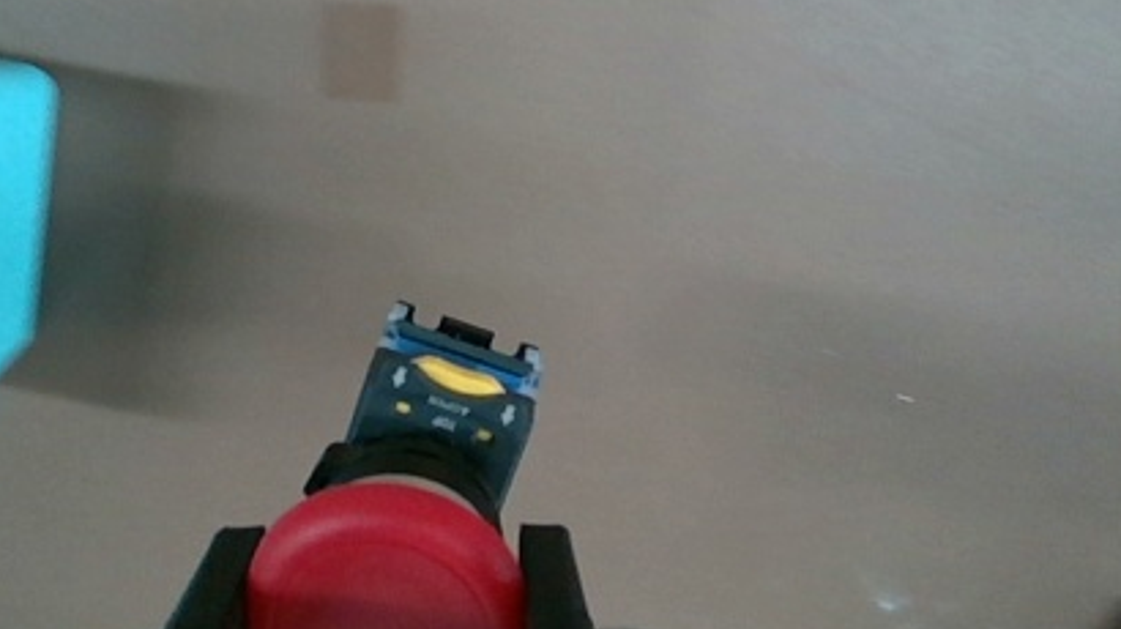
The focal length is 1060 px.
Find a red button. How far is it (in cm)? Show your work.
Pixel: (381, 597)
Opposite edges: (250, 616), (520, 616)
Size in the image = 520 - 250 = 270 px
True size ≈ 3.5 cm
Depth = focal length · true size / size in the image = 1060 · 3.5 / 270 = 13.7 cm
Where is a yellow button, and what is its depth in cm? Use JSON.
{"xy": [455, 378], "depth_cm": 17.2}
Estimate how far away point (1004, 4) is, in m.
0.304
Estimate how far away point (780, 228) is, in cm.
32.2
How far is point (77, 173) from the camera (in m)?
0.335
